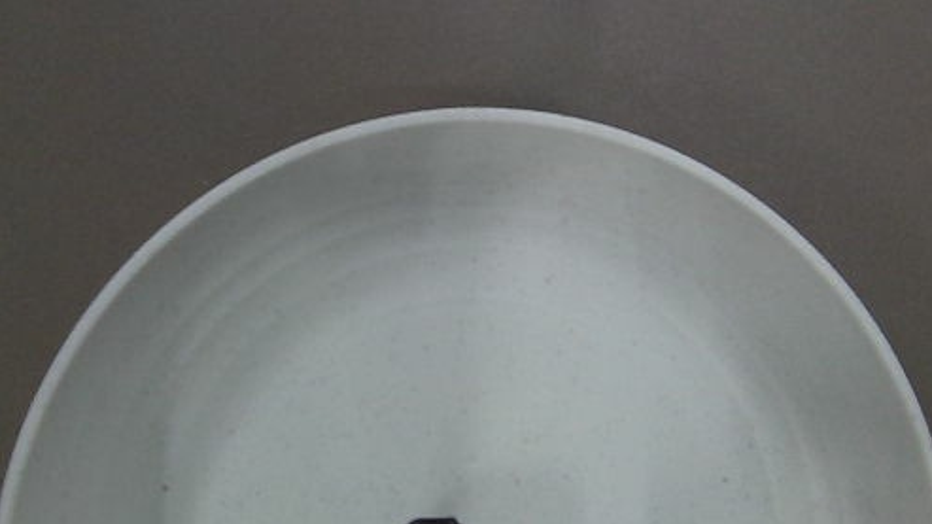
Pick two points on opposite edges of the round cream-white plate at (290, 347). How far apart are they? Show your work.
Physical span ≈ 19.8 cm
Edge pixels: (27, 417), (921, 417)
Span in pixels = 921 − 27 = 894 px
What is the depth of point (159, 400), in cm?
21.1
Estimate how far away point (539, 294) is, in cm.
22.1
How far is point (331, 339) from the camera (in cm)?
22.0
